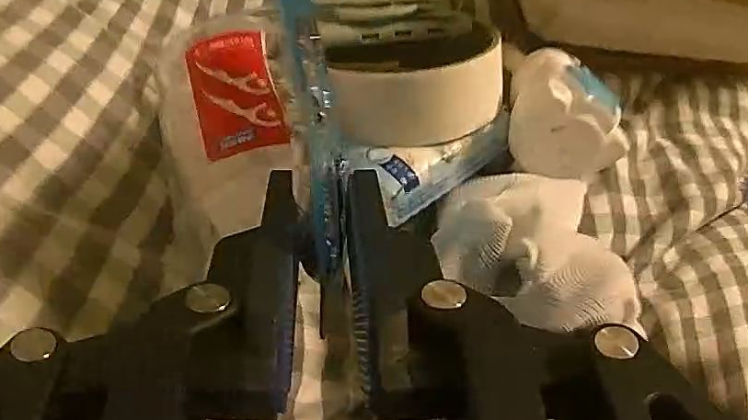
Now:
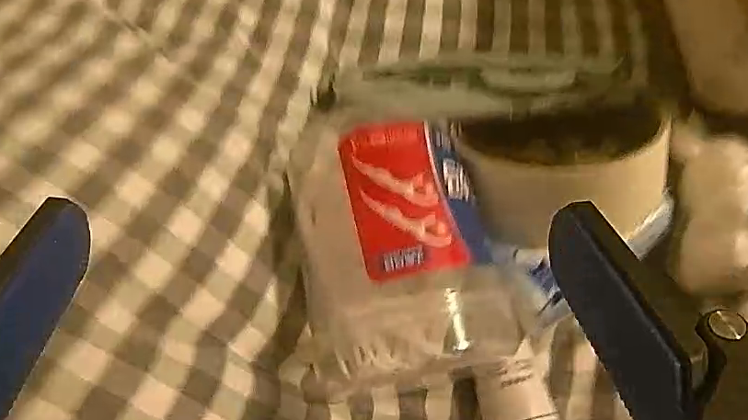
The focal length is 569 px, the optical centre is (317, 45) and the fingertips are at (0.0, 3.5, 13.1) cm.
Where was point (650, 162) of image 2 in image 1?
[485, 71]
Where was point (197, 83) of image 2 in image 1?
[86, 15]
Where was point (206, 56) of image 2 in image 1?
out of view
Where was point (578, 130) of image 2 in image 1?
[416, 47]
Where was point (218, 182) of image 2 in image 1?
[104, 92]
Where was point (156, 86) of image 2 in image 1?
[51, 14]
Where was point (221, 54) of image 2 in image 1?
out of view
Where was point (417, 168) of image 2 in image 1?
[251, 67]
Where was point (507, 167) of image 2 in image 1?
[350, 76]
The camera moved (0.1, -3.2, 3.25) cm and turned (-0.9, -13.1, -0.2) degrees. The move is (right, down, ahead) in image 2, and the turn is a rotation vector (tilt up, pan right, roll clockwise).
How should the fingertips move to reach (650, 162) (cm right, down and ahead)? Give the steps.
In image 1: (485, 71)
Lens distortion: too large to triangulate
Estimated depth ≈ 16.4 cm
Right of the camera ≈ 11.1 cm
Down from the camera ≈ 3.9 cm
From the fingertips = (right, down, depth) - fingertips = (11.1, 3.9, 16.4) - (0.0, 3.5, 13.1) = (11.1, 0.4, 3.3) cm
Would closing now pinch that exact spot? no
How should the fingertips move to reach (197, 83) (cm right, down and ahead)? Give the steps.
In image 1: (86, 15)
Lens distortion: small
With the camera's turn undone = (86, 15) rotated by (0.9, 13.1, 0.2) degrees = (227, 8)
Shift in y = 8 - 83 = -75 px
Pixels from centre = 8 - 45 = -37 px
Depth = (focal length * move down - pixels from centre * move ahead) / shift = (569 * (-3.2) - (-37) * 3.25) / (-75) = (-1820.8 - (-120.25)) / (-75) = -1700.55 / (-75) = 22.7 cm
Right of the camera = (x - centre x) * depth / focal length = (197 - 317) * 22.7 / 569 = -4.8 cm
Down from the camera = (y - centre y) * depth / focal length = (83 - 45) * 22.7 / 569 = 1.5 cm
From the fingertips = (right, down, depth) - fingertips = (-4.8, 1.5, 22.7) - (0.0, 3.5, 13.1) = (-4.8, -2.0, 9.6) cm
Would closing now pinch that exact spot? no
